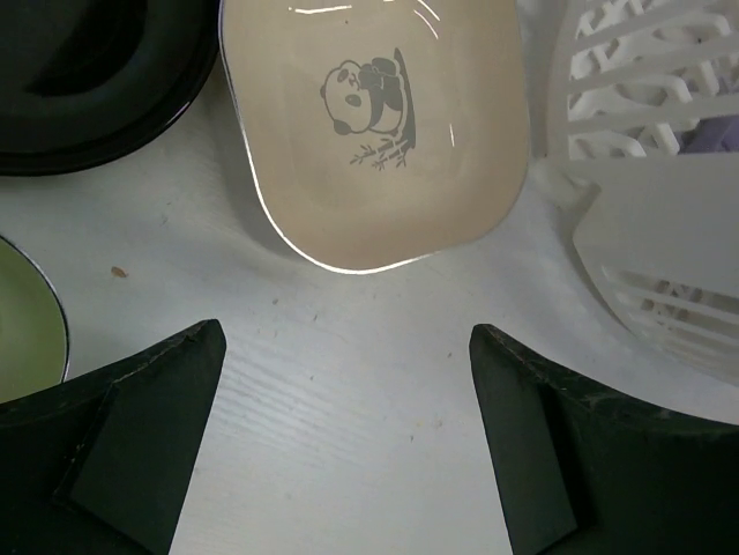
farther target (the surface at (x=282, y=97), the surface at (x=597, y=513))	the surface at (x=282, y=97)
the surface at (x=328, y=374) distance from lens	25 centimetres
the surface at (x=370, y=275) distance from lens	25 centimetres
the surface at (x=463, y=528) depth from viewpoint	31 centimetres
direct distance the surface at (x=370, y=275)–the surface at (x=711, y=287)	17 centimetres
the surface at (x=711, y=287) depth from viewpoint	21 centimetres
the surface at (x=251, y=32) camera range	20 centimetres
